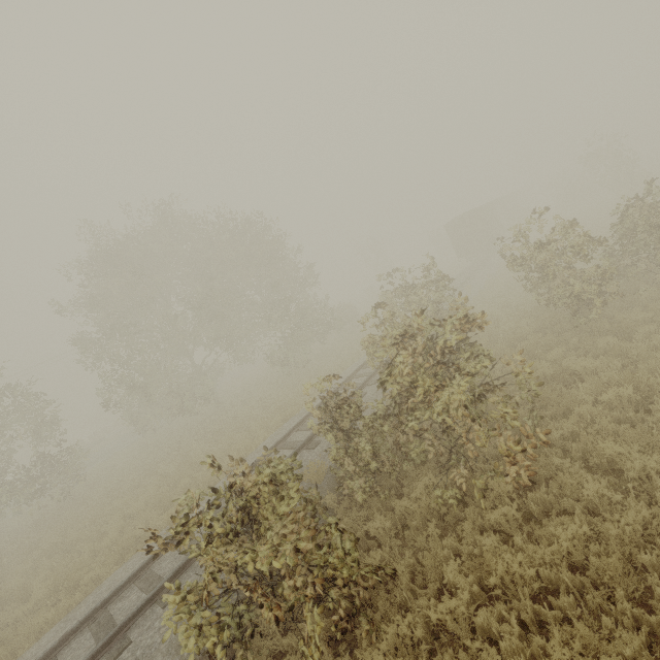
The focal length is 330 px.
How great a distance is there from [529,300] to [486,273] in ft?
37.6

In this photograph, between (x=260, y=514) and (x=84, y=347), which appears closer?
(x=260, y=514)

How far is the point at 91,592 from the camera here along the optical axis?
962 cm

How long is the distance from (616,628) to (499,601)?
4.20ft

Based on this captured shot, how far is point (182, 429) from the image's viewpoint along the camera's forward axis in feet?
75.3

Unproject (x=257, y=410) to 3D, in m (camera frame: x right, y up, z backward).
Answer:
(-4.22, -4.70, -19.16)

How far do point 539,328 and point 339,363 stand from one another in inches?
465

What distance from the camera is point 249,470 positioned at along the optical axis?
17.6 feet

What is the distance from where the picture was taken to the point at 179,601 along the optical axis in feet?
15.8

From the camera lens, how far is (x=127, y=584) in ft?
26.6

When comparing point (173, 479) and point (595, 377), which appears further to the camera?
point (173, 479)

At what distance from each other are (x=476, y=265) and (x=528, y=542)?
97.0ft

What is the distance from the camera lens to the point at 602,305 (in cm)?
1027

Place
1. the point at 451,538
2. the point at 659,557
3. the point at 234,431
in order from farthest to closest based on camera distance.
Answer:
the point at 234,431
the point at 451,538
the point at 659,557

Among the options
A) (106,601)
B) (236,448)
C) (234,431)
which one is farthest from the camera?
(234,431)

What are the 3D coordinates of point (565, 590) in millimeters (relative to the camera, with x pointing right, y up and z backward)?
(3238, -3579, -4535)

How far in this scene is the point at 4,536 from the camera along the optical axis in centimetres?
1777

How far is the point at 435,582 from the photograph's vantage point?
5.38 meters

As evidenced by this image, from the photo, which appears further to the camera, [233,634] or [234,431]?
[234,431]

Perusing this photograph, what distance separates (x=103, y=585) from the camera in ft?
29.7

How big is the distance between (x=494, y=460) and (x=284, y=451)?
22.4 ft

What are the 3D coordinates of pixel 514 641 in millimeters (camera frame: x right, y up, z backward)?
(2255, -3822, -4043)

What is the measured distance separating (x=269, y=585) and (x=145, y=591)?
4.75 meters
